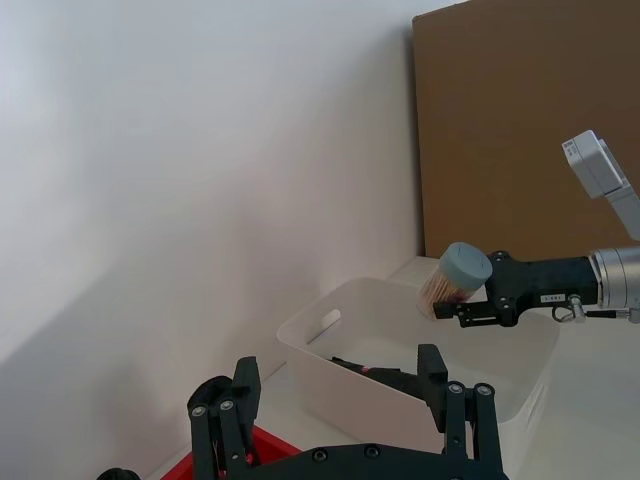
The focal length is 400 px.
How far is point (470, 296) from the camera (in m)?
0.40
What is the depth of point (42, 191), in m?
0.36
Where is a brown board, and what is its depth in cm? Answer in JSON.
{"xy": [518, 75], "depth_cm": 67.1}
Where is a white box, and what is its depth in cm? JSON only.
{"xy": [367, 322], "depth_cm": 63.4}
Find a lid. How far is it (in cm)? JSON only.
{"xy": [465, 265], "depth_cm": 39.0}
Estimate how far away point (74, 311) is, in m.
0.39
